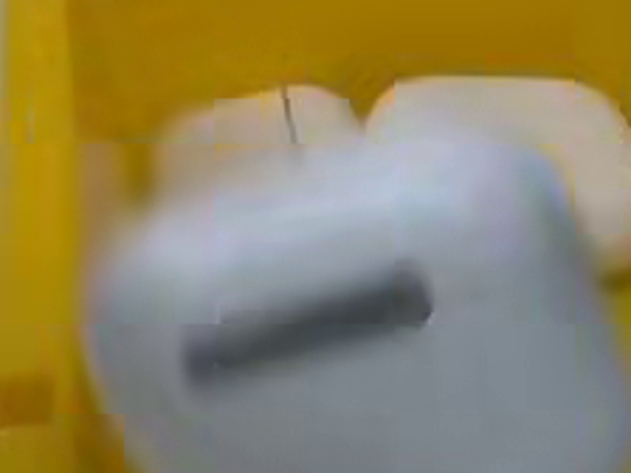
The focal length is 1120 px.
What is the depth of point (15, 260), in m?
0.136
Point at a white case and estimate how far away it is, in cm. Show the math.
Pixel: (364, 350)
Edge pixels: (125, 449), (597, 279)
Apparent size = sqrt((597 - 125)**2 + (449 - 279)**2) = 502 px
Physical size ~ 5.4 cm
Distance from the camera = focal length * physical size / apparent size = 1120 * 5.4 / 502 = 12.0 cm
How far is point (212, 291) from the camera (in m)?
0.115
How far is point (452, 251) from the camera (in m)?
0.113
